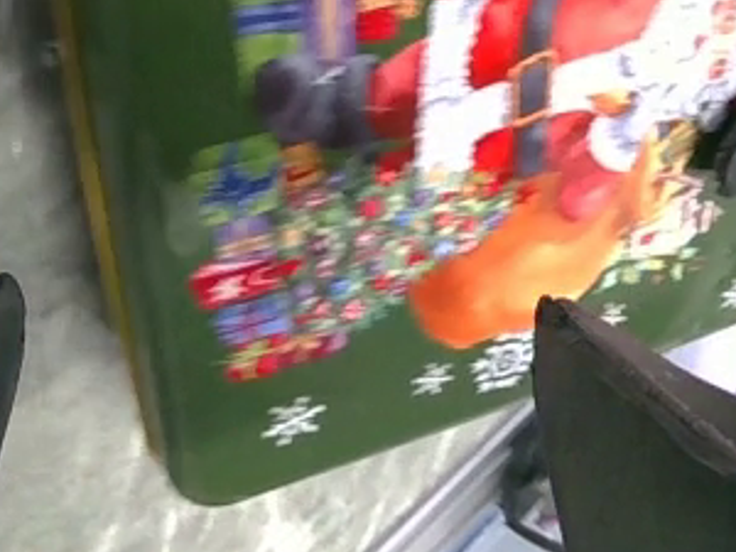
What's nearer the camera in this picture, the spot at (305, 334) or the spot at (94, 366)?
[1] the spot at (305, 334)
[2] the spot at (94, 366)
[1]

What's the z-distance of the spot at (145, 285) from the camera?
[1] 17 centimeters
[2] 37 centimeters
[1]

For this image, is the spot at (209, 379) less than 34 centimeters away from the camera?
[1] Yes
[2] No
[1]

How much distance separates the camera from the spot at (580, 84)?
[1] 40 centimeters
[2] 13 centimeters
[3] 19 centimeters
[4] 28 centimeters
[3]

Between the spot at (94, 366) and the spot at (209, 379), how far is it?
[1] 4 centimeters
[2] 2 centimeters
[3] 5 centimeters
[3]

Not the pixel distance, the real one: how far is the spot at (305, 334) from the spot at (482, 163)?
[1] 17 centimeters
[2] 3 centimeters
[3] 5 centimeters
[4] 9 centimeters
[3]

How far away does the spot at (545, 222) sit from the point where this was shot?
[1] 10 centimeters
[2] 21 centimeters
[2]

